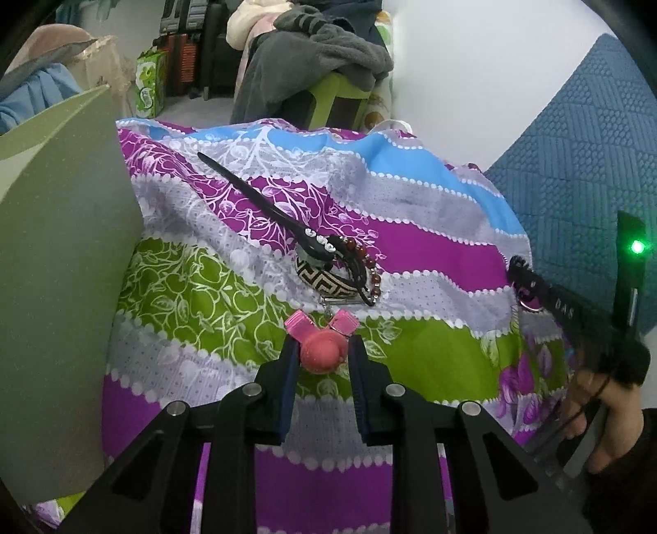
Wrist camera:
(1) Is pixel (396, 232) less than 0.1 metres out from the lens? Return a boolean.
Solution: False
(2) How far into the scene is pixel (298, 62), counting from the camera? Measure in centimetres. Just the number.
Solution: 41.9
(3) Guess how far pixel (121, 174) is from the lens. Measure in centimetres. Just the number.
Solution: 10.1
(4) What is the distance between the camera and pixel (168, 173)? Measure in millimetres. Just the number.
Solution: 133
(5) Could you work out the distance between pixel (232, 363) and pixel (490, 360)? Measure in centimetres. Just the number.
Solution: 22.0
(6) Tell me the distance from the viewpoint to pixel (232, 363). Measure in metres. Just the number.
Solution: 0.118
